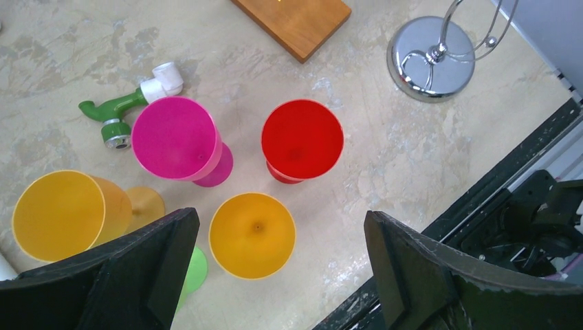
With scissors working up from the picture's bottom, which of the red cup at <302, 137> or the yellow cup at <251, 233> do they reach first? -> the yellow cup
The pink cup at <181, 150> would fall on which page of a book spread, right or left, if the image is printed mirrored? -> right
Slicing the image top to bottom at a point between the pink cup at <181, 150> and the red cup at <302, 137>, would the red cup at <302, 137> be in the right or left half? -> right
